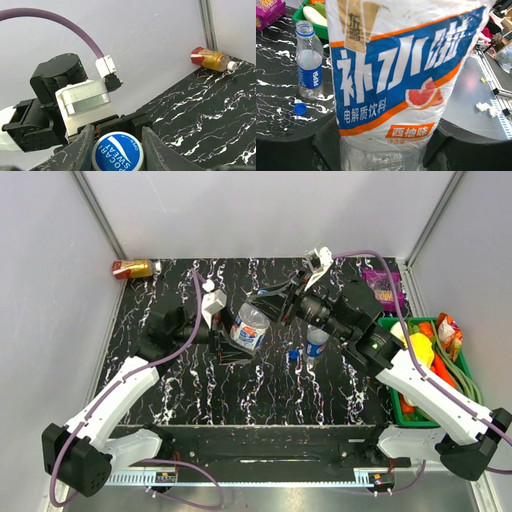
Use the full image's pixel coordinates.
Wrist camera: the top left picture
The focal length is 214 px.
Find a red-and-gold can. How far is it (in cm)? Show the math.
Position in the image: (211, 59)
Edge pixels: (191, 53), (236, 67)
Size in pixels = √((236 − 191)² + (67 − 53)²) = 47 px
Real size ≈ 18.6 cm
Depth = focal length × real size ÷ size in pixels = 214 × 18.6 ÷ 47 = 84.7 cm
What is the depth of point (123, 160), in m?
0.11
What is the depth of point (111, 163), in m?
0.11
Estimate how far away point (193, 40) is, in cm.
85.9
